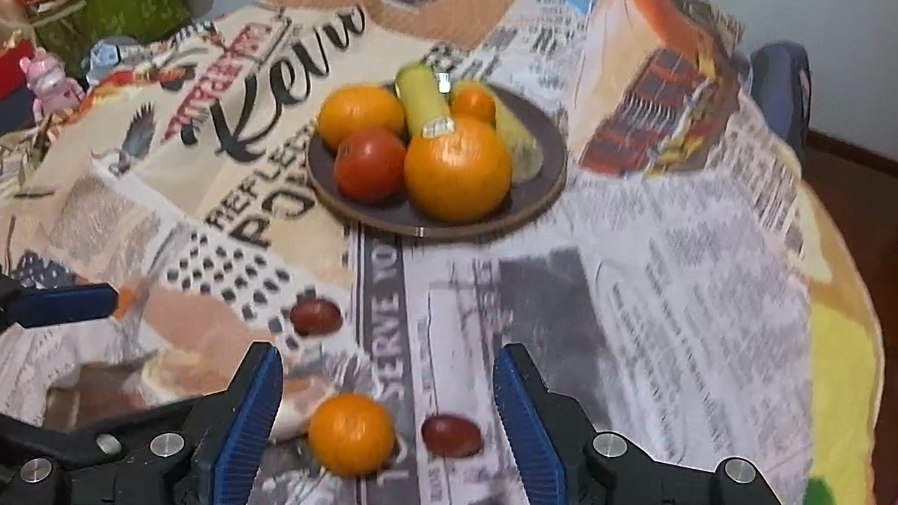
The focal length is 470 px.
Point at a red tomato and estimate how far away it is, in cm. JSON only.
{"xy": [370, 158], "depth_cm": 28.8}
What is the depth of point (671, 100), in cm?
38.1
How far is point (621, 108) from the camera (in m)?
0.370
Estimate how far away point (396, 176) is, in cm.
29.3
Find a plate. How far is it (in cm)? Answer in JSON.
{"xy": [534, 196], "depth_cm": 29.1}
